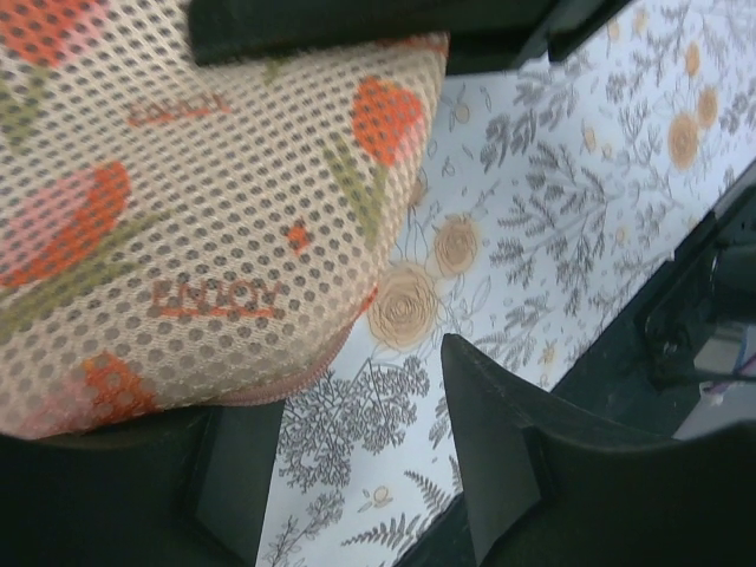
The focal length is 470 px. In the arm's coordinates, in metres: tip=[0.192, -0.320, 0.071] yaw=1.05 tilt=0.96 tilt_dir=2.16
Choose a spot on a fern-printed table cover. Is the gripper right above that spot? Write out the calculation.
Fern-printed table cover: at (568, 174)
Going straight down, the gripper lands at: (301, 326)
Offset right in the image ≈ 0.164 m
Offset up in the image ≈ 0.078 m
Image right, in the arm's axes = (cos(yaw), sin(yaw)) = (cos(1.05), sin(1.05)) = (0.498, 0.867)
Image up, in the arm's axes = (-sin(yaw), cos(yaw)) = (-0.867, 0.498)
Move = offset right × image right + offset up × image up = 0.164 × (0.498, 0.867) + 0.078 × (-0.867, 0.498) = (0.014, 0.181) m
Target = tip + move = (0.192, -0.320) + (0.014, 0.181) = (0.206, -0.139) m
Distance to move = √(0.014² + 0.181²) = 0.182 m
Lined up (within 0.02 m)? 0.182 ≥ 0.02, so no
